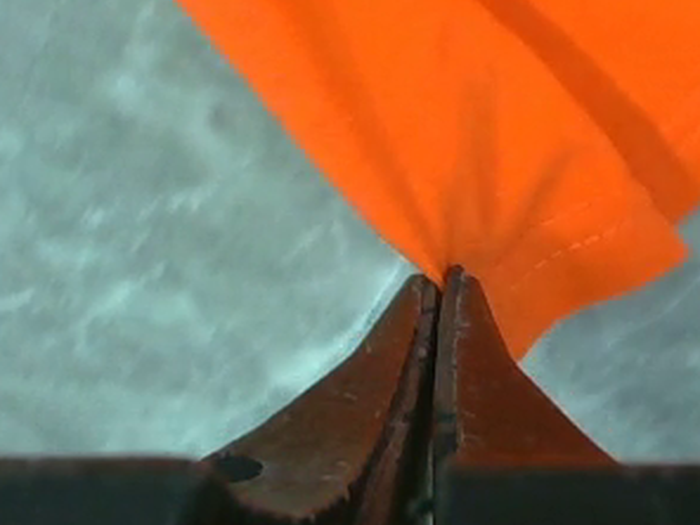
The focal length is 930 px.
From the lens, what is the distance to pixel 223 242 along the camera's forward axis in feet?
0.670

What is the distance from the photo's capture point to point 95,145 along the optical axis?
19.8 cm

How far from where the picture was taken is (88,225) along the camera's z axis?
204mm

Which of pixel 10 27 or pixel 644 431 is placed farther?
pixel 644 431

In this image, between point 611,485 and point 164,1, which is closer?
point 611,485

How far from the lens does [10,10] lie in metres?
0.188

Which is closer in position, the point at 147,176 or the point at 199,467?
the point at 199,467

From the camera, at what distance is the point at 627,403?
21.4 cm

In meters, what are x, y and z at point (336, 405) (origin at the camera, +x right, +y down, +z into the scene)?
(-0.001, 0.014, 0.095)

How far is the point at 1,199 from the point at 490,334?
0.127m

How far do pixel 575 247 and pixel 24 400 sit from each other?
0.127m

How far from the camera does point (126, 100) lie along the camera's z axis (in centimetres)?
19.4

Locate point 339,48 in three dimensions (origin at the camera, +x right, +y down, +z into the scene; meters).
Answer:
(-0.002, -0.041, 0.178)

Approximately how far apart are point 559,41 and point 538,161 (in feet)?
0.081

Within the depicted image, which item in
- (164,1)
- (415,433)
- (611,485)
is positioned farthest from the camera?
(164,1)

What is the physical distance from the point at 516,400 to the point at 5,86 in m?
0.141

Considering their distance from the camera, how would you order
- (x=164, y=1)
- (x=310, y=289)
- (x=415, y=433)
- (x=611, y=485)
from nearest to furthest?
(x=611, y=485)
(x=415, y=433)
(x=164, y=1)
(x=310, y=289)

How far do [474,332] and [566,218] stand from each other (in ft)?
0.244

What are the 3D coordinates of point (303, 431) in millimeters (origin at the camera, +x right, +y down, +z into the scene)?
(-4, 15, 88)

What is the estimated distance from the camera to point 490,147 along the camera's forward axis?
18.2 centimetres

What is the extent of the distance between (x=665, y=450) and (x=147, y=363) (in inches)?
4.79

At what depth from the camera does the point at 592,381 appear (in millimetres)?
212

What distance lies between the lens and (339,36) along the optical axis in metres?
0.177
